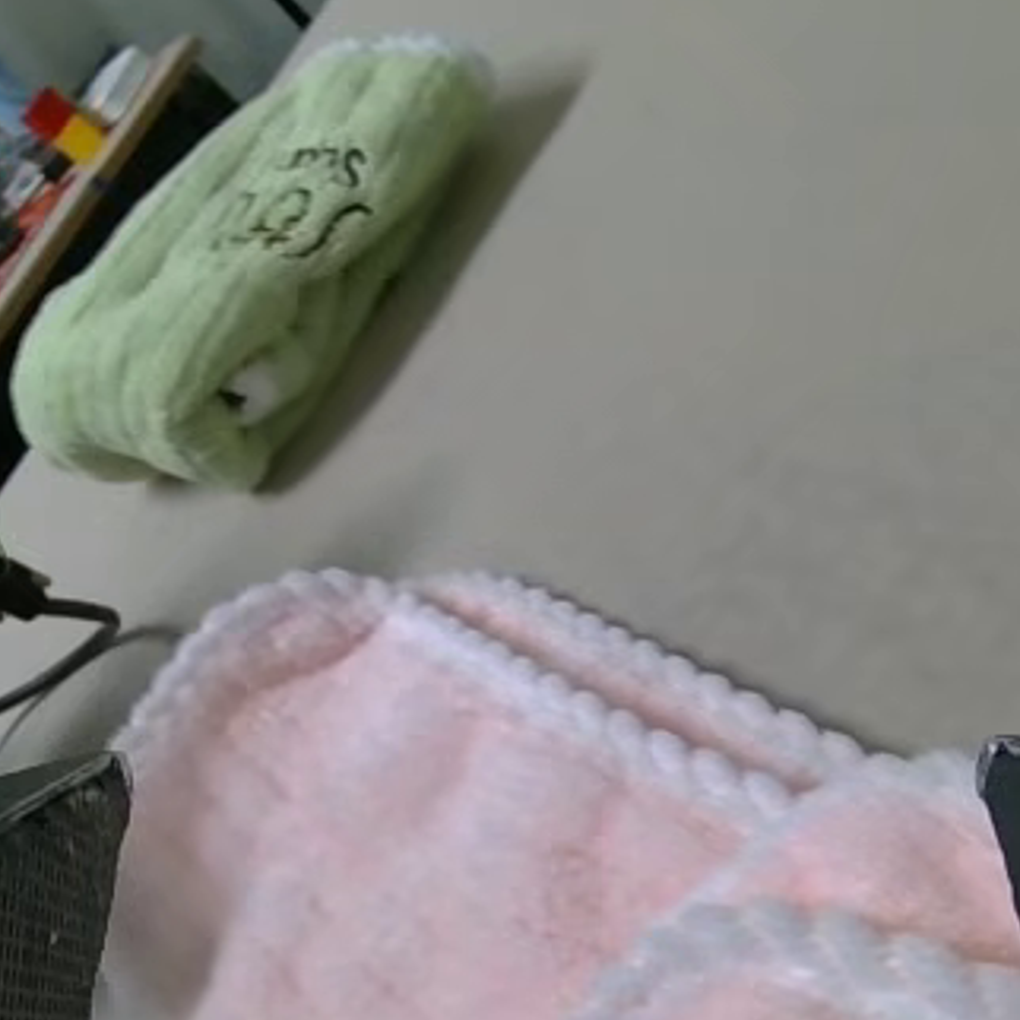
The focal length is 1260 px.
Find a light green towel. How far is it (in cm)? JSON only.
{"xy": [191, 350], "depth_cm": 35.8}
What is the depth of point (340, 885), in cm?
23.7
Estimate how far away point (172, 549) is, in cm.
42.0
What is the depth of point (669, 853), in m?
0.182
